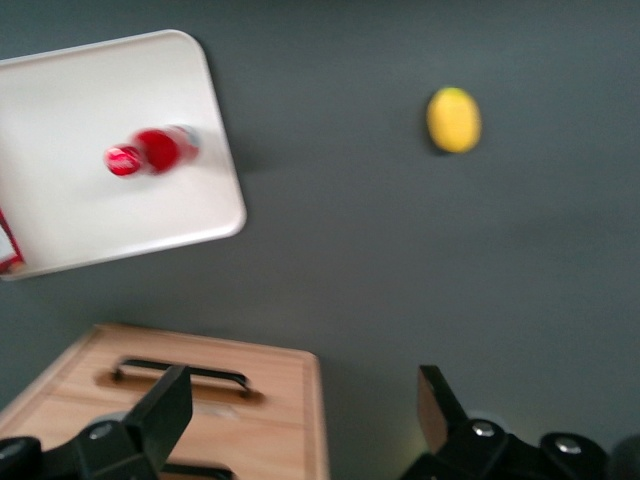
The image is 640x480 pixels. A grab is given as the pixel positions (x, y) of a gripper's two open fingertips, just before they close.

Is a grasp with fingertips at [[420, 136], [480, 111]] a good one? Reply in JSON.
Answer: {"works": true}

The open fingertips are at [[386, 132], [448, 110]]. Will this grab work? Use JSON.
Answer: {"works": false, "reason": "finger_hits_object"}

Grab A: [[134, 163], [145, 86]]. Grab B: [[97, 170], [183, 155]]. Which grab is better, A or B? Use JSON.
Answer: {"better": "B", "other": "finger_hits_object"}

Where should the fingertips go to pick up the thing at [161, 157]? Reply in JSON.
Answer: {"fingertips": [[136, 125], [156, 183]]}

